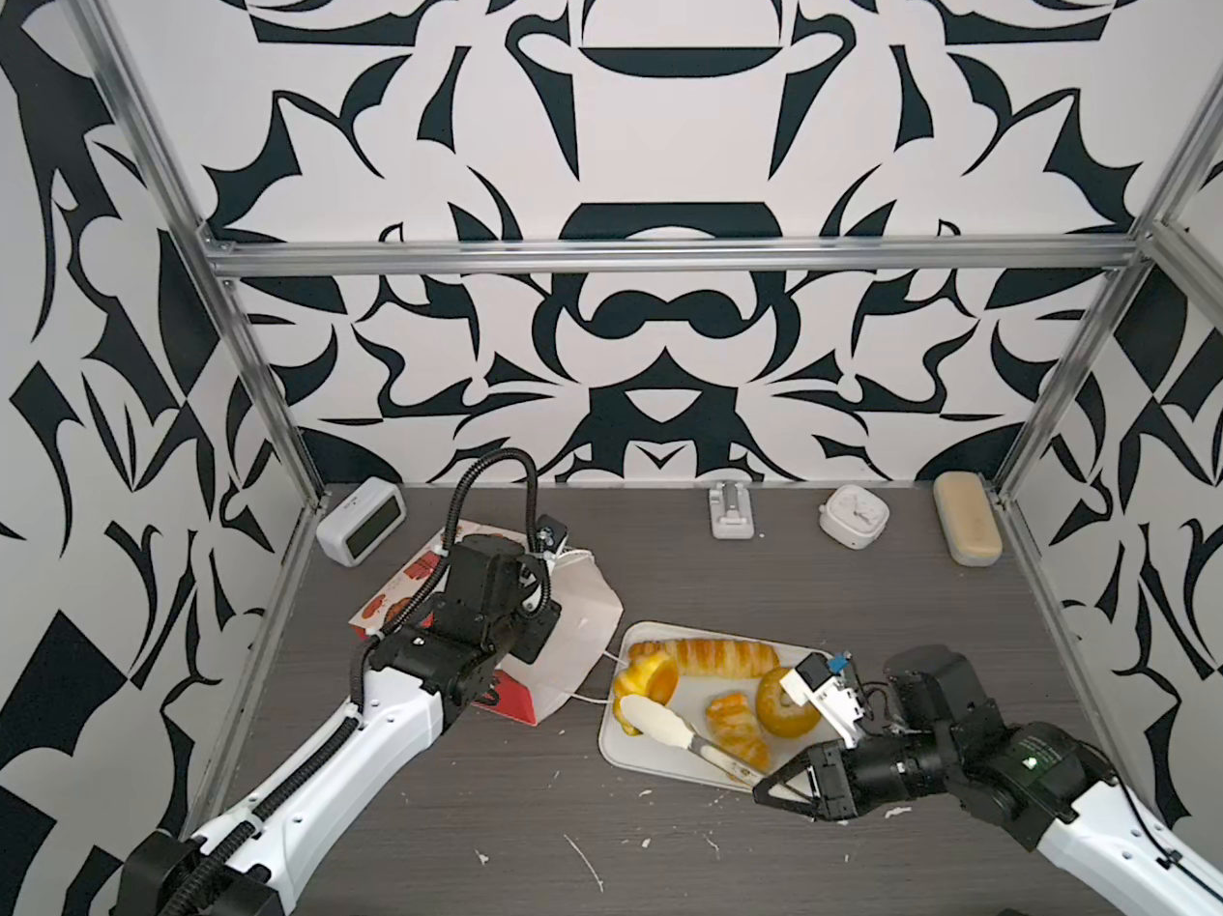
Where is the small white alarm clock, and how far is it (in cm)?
(853, 515), 115.0 cm
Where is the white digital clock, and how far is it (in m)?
(358, 529), 1.089 m
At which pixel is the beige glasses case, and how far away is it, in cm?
(972, 530), 112.5 cm
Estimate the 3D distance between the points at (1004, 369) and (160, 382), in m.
1.165
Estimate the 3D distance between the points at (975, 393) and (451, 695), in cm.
96.5
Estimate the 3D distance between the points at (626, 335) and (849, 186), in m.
0.346
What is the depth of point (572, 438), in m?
1.203
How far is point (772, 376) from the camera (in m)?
1.111
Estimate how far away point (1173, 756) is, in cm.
91.0
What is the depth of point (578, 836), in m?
0.867
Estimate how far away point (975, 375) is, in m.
1.123
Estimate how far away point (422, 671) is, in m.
0.574
